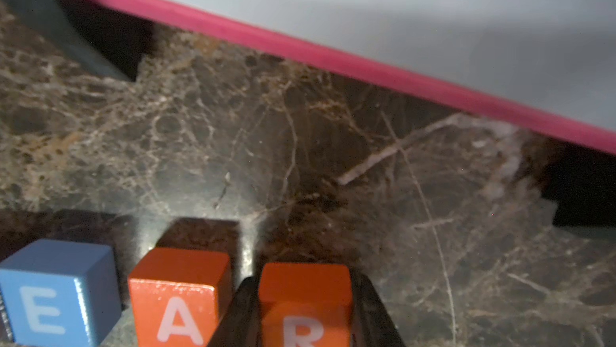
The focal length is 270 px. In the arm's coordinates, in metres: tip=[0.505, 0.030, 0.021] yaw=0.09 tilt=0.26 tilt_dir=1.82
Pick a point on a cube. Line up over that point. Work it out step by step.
Cube: pixel (305, 293)
Where the gripper would land: (302, 291)
Gap right in the image ~ 0.002 m
Gap up in the image ~ 0.010 m
Image right, in the arm's axes = (cos(yaw), sin(yaw)) = (cos(0.09), sin(0.09)) = (0.996, 0.090)
Image up, in the arm's axes = (-sin(yaw), cos(yaw)) = (-0.090, 0.996)
Move = gap right * image right + gap up * image up = 0.002 * (0.996, 0.090) + 0.010 * (-0.090, 0.996) = (0.001, 0.010) m
Goal = tip + move = (0.505, 0.030) + (0.001, 0.010) = (0.506, 0.040) m
Distance to move = sqrt(0.001**2 + 0.010**2) = 0.010 m
Lined up to begin with (within 0.02 m)? 0.010 < 0.02, so yes
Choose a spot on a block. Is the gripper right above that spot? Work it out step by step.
Block: pixel (57, 280)
Where the gripper would land: (302, 291)
Gap right in the image ~ -0.079 m
Gap up in the image ~ 0.009 m
Image right, in the arm's axes = (cos(yaw), sin(yaw)) = (cos(0.09), sin(0.09)) = (0.996, 0.090)
Image up, in the arm's axes = (-sin(yaw), cos(yaw)) = (-0.090, 0.996)
Move = gap right * image right + gap up * image up = -0.079 * (0.996, 0.090) + 0.009 * (-0.090, 0.996) = (-0.079, 0.002) m
Goal = tip + move = (0.505, 0.030) + (-0.079, 0.002) = (0.426, 0.032) m
Distance to move = sqrt((-0.079)**2 + 0.002**2) = 0.079 m
Lined up (within 0.02 m)? 0.079 >= 0.02, so no
